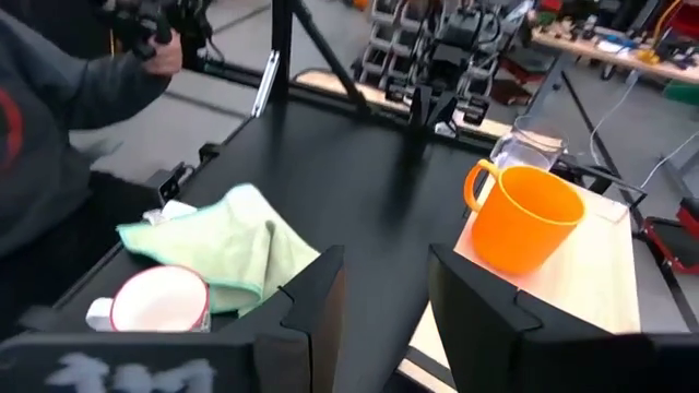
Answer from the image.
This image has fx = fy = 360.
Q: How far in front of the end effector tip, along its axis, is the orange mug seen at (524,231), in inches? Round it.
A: 8 in
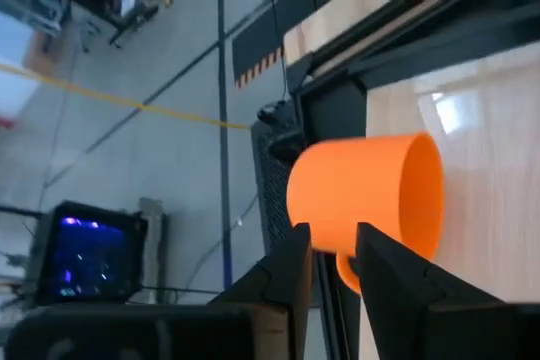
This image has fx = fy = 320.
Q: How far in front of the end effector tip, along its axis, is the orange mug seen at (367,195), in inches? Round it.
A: 3 in
